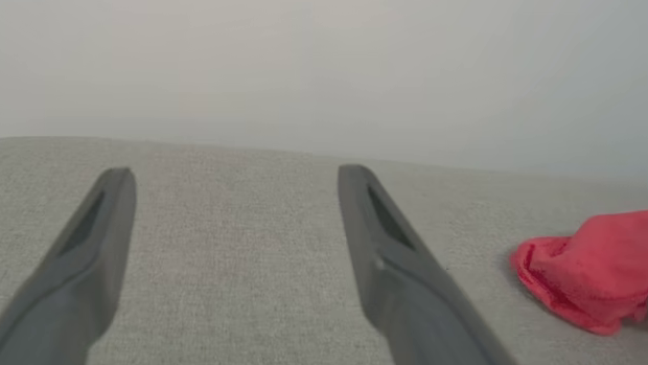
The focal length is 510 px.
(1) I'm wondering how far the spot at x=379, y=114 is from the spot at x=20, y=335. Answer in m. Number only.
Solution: 0.637
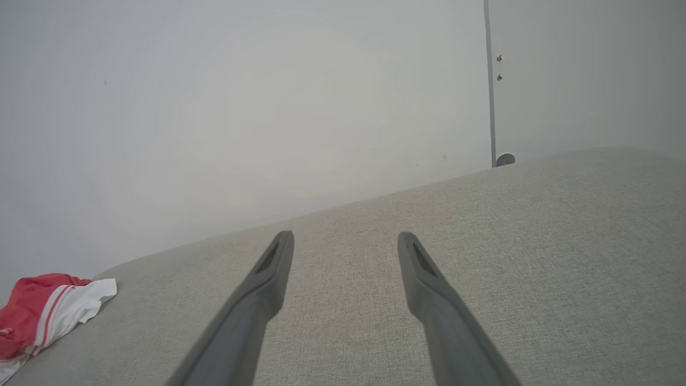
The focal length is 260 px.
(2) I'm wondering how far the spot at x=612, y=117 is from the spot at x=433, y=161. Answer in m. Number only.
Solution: 0.387
